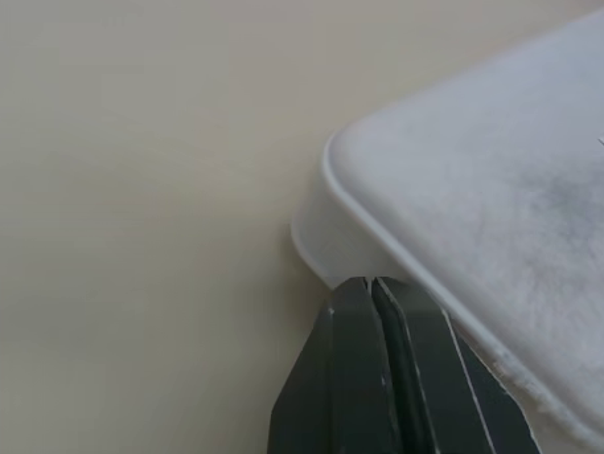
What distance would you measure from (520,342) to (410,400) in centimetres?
3.4

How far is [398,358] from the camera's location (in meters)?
0.067

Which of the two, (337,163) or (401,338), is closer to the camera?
(401,338)

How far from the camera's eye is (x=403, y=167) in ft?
0.335

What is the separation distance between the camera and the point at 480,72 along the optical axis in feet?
0.438

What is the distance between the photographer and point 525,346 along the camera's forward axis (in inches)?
3.31

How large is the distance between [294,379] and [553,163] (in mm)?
84

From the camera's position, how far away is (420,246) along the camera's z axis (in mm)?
93

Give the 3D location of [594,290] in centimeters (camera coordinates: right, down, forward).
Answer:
(5.5, 1.2, 9.5)

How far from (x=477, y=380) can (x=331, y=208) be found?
4.6cm

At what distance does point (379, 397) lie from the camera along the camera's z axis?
60 millimetres

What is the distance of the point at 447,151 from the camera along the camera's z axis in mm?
110

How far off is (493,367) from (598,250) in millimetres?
38

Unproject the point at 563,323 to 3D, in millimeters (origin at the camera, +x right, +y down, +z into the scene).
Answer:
(45, 17, 88)

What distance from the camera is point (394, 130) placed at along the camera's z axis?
109 mm

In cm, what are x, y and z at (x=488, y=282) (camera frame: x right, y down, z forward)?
(3.3, 1.0, 9.0)

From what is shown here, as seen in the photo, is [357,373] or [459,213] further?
[459,213]

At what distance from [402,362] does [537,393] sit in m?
0.032

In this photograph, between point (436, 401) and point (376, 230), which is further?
point (376, 230)

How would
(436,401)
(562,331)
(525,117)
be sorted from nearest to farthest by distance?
1. (436,401)
2. (562,331)
3. (525,117)

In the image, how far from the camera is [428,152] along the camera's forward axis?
107mm

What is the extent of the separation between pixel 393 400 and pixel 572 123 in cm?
10.1

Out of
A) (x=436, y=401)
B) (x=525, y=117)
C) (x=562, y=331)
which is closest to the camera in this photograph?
(x=436, y=401)
